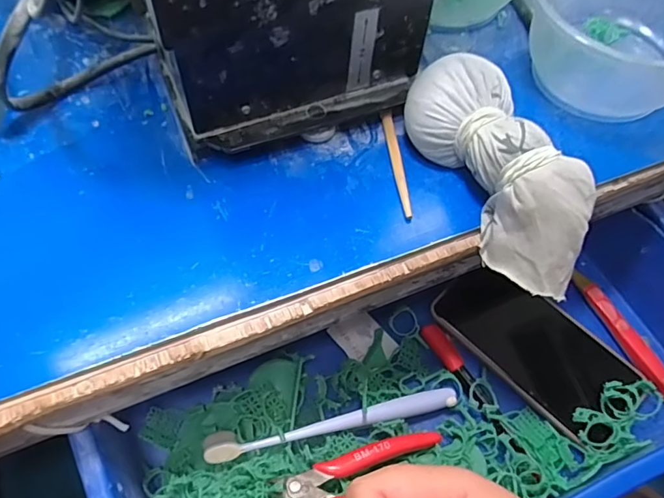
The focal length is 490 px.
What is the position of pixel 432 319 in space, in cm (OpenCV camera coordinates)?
(7.9, 5.8, 39.2)

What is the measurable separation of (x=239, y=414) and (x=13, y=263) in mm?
170

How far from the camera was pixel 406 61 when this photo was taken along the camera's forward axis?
1.065 ft

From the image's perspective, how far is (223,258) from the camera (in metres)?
0.27

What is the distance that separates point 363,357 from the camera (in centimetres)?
37.7

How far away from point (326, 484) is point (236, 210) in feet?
0.61

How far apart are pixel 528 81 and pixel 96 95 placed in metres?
0.29

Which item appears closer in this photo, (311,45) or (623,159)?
(311,45)

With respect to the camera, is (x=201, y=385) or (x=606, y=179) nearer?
(x=606, y=179)

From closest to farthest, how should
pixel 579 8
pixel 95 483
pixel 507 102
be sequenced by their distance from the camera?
pixel 95 483, pixel 507 102, pixel 579 8

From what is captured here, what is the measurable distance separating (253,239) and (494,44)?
0.24 m

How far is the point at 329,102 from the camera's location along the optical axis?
320 millimetres

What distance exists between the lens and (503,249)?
0.918 feet

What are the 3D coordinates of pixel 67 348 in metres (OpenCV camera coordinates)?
(-0.134, 0.051, 0.240)

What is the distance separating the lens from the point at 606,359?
0.39m

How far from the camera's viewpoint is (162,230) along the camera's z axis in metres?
0.28

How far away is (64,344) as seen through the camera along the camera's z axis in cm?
24.1

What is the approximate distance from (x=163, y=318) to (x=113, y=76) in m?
0.19

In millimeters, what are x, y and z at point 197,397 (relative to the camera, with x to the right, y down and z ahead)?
(-100, 110, 349)

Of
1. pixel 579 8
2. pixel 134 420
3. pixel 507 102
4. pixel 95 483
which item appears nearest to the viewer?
pixel 95 483

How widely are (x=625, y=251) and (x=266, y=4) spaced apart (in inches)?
12.87

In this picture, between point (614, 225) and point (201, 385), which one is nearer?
point (201, 385)

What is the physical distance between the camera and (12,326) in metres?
0.25
